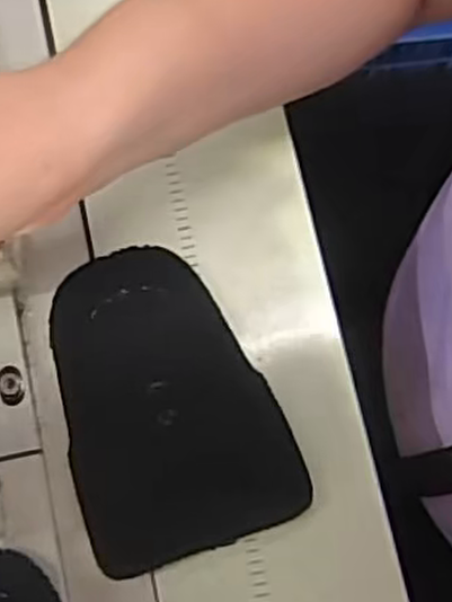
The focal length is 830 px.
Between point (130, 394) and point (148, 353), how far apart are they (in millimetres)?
22

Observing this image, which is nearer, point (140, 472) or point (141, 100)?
point (141, 100)

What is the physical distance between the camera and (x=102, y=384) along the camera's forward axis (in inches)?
15.82

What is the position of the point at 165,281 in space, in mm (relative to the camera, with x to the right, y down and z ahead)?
(-31, -10, 415)

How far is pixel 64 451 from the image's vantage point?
40.3cm

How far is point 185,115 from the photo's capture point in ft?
0.946

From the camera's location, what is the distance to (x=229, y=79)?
301 millimetres

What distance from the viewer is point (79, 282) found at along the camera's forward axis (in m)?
0.414

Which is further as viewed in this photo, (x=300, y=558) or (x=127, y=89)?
(x=300, y=558)

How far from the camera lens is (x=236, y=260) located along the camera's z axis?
420mm

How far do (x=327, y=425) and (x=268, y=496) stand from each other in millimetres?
44

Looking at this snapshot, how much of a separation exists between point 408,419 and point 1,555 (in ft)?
0.778

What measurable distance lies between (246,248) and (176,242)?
0.036 meters

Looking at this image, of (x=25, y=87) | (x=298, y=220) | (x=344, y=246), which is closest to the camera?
(x=25, y=87)

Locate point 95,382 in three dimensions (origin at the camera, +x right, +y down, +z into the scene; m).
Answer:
(-0.063, 0.039, 0.402)

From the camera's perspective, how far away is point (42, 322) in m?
0.413

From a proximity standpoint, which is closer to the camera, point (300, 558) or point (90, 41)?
point (90, 41)

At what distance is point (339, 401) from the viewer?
408mm

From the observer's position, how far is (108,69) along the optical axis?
9.85 inches

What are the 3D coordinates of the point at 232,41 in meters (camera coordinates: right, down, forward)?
(0.002, -0.093, 0.290)

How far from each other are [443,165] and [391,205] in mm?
41

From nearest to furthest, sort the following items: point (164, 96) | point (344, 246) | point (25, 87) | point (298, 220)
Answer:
point (25, 87)
point (164, 96)
point (298, 220)
point (344, 246)

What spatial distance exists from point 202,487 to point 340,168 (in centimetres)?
21.9
